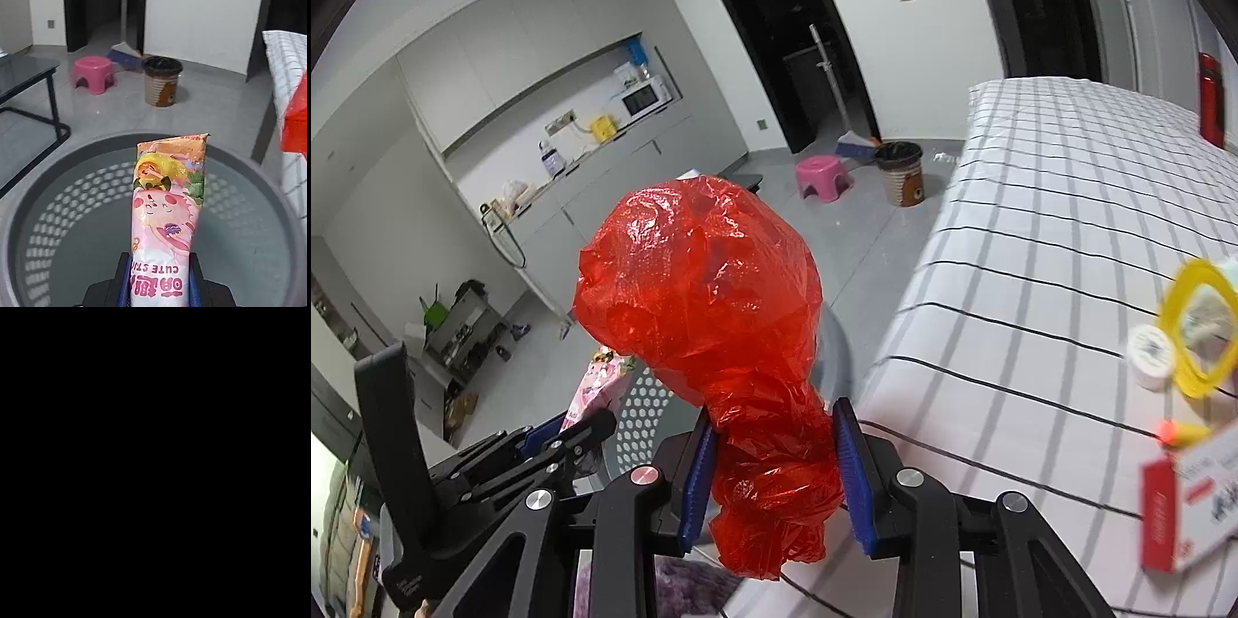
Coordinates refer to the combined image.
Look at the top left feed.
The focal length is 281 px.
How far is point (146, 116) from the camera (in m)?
1.655
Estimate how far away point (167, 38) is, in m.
2.118
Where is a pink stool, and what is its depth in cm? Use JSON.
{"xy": [95, 72], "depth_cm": 172.8}
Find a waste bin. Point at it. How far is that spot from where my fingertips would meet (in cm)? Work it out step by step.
Where the fingertips would meet: at (158, 263), depth ~ 13.1 cm
Waste bin: at (162, 81), depth ~ 159.9 cm
Ahead = object depth - fingertip depth = 159.9 - 13.1 = 146.8 cm
Right of the fingertips ~ 2.0 cm
Down from the fingertips ~ -68.5 cm
Straight-line distance = sqrt(ahead**2 + right**2 + down**2) = sqrt(146.8**2 + 2.0**2 + (-68.5)**2) = 162.0 cm
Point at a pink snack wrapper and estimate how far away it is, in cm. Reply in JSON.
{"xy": [165, 232], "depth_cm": 11.6}
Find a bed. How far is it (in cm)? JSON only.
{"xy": [286, 57], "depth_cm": 53.4}
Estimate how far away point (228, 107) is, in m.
1.796
